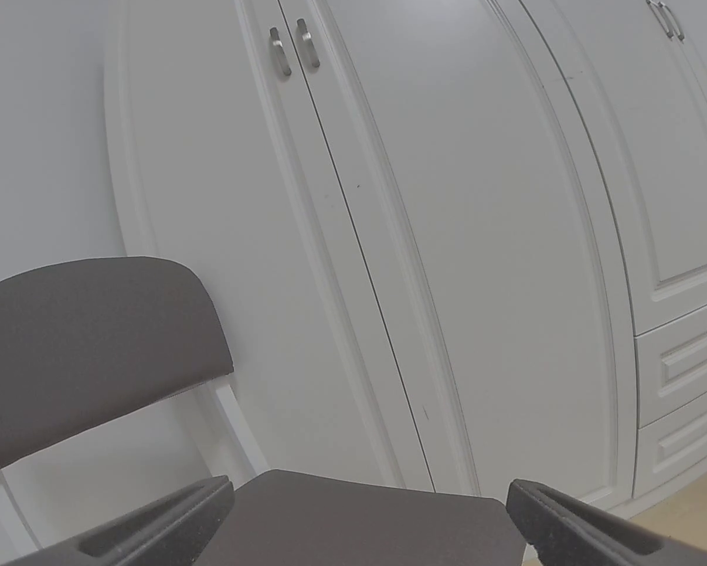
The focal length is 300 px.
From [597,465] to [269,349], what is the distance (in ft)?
2.037

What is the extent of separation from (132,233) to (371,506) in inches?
22.34

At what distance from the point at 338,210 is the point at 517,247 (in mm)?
261

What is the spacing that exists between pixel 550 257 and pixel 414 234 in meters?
0.205

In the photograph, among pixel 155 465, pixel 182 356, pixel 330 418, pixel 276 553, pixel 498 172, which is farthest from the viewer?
pixel 155 465

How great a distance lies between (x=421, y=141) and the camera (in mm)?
418

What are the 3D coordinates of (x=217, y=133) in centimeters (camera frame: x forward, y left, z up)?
(45.6, 21.8, 24.6)

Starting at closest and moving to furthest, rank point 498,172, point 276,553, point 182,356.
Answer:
1. point 276,553
2. point 182,356
3. point 498,172

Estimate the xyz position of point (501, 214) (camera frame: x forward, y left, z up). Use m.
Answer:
(0.406, -0.208, 0.103)

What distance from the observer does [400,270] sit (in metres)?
0.424

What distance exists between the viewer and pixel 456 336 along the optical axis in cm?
41.6

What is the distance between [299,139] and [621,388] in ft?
2.157

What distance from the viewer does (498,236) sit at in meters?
0.407

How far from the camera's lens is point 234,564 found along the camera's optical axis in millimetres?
202

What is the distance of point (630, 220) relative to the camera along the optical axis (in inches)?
14.88

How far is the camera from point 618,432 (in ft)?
1.246

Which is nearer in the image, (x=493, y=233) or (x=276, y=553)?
(x=276, y=553)

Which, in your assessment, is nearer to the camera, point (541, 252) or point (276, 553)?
point (276, 553)

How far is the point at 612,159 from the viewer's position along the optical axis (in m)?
0.380

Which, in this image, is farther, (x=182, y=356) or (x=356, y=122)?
(x=356, y=122)

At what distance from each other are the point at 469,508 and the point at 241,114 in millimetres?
595

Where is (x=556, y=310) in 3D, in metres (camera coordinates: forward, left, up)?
(0.397, -0.302, -0.032)

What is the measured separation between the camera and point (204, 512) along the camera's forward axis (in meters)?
0.067
